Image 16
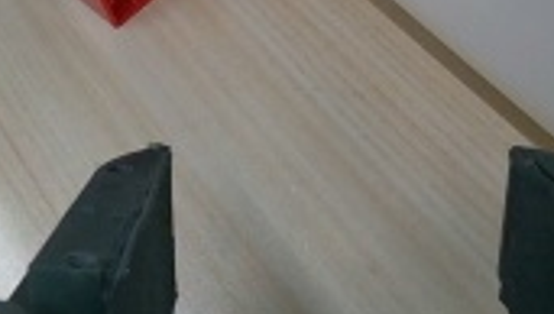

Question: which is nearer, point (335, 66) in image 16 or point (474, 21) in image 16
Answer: Point (474, 21) in image 16.

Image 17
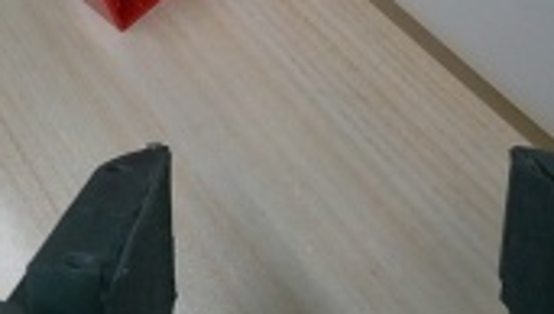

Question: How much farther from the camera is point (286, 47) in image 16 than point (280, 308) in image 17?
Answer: 2.7cm.

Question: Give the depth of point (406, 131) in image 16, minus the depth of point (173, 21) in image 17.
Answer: -2.2cm.

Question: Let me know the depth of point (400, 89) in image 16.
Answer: Roughly 15.1cm.

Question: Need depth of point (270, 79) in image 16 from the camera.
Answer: Roughly 15.6cm.

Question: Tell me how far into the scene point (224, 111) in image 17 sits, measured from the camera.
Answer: Roughly 15.5cm.

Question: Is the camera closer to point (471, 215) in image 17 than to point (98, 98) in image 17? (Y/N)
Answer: Y.

